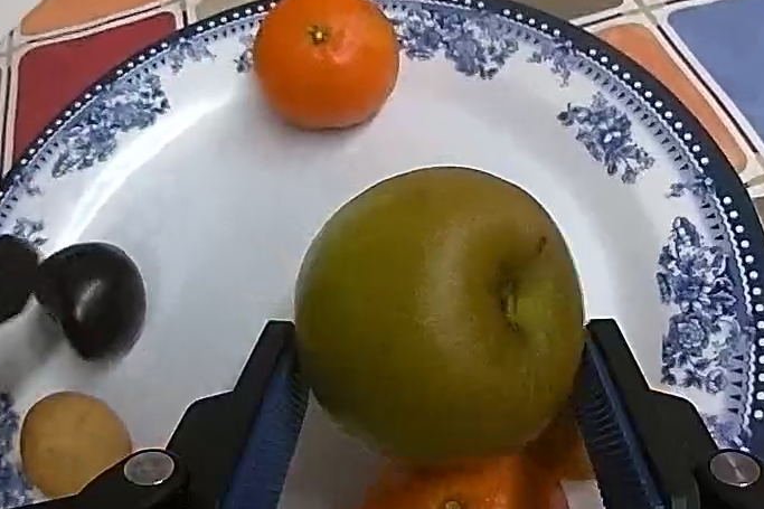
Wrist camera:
farther from viewpoint the large green fruit near column 439, row 313 vs the blue-patterned white plate near column 171, row 162:
The blue-patterned white plate
true width of the large green fruit near column 439, row 313:
4.4 cm
